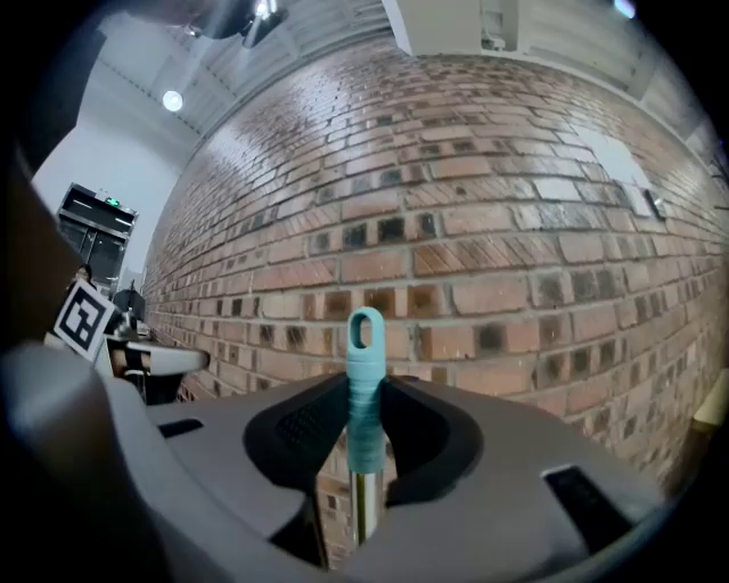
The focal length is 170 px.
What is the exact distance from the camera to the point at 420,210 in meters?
0.270

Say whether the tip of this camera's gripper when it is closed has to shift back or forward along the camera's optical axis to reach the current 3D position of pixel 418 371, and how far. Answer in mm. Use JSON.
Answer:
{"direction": "forward", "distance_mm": 116}

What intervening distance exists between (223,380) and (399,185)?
2.091 feet

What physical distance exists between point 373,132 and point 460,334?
499mm

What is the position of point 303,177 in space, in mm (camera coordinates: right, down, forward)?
(-163, -298, 396)

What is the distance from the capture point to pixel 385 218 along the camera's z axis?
0.288 metres

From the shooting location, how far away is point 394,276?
0.262 metres

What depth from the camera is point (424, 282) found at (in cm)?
24.5

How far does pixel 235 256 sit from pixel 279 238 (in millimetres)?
193

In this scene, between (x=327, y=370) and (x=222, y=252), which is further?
(x=222, y=252)

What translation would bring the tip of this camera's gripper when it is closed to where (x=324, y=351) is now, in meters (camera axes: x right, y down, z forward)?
(-0.062, 0.052, 0.170)

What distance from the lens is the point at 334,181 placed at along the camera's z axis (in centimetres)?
35.2

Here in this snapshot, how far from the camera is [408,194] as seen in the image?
0.283 metres

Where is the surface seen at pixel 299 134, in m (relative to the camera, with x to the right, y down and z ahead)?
(-0.240, -0.564, 0.480)

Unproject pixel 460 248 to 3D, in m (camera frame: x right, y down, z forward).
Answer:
(0.144, -0.061, 0.236)

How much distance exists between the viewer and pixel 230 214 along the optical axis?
50.8 centimetres

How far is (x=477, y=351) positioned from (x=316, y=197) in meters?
0.426

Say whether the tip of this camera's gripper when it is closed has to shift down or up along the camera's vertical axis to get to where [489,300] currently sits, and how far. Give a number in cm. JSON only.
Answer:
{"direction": "up", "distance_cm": 3.8}

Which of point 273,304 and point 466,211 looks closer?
point 466,211

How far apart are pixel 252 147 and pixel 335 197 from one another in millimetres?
783

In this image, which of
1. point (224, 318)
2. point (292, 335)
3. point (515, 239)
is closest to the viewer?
point (515, 239)

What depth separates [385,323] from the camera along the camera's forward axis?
0.252 metres

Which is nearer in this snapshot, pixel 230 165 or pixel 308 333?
pixel 308 333

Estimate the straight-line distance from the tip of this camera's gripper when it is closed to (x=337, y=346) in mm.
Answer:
172

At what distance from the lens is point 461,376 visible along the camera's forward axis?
20.2cm

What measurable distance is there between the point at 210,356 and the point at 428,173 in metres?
0.737

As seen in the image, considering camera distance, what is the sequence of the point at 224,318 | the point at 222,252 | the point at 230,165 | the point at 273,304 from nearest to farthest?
the point at 273,304 < the point at 224,318 < the point at 222,252 < the point at 230,165
